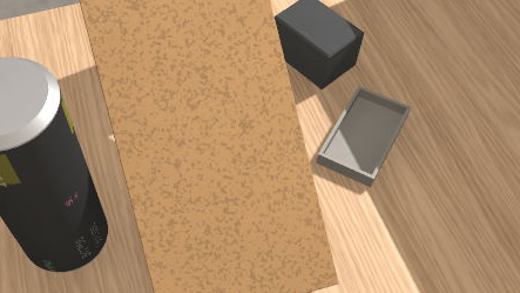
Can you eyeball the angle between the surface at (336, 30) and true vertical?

~90 deg.

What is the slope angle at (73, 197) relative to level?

~90 deg.

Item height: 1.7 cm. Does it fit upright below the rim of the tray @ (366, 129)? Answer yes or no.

No.

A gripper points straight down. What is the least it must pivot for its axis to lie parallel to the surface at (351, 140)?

~90 deg.

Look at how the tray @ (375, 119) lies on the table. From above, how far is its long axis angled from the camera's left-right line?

~62 deg.

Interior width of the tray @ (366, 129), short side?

~3.5 cm.

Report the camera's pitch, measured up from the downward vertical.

~36 deg.

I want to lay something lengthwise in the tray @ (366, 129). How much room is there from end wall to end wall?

~6.4 cm.

